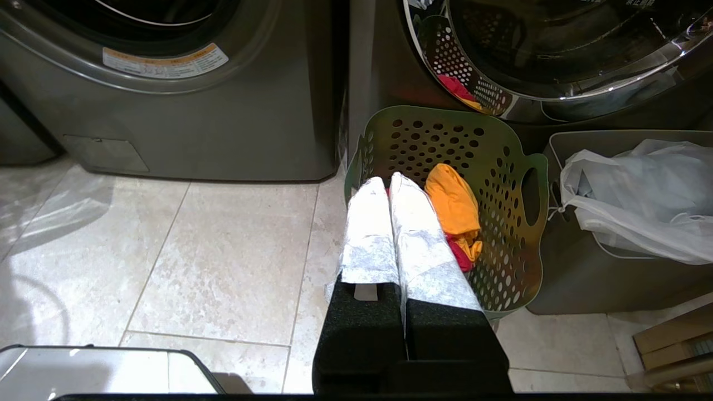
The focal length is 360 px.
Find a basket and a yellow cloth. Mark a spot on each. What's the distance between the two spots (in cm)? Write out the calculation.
Basket: at (414, 138), depth ≈ 72.1 cm
Yellow cloth: at (449, 191), depth ≈ 74.2 cm
Offset in the image plane ≈ 12.8 cm
Depth offset = 74.2 - 72.1 = 2.1 cm
Total distance = √(offset in the image plane² + depth offset²) = √(12.8² + 2.1²) = 13.0 cm
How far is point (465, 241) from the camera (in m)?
0.718
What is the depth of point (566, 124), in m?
0.660
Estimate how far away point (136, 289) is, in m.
0.776
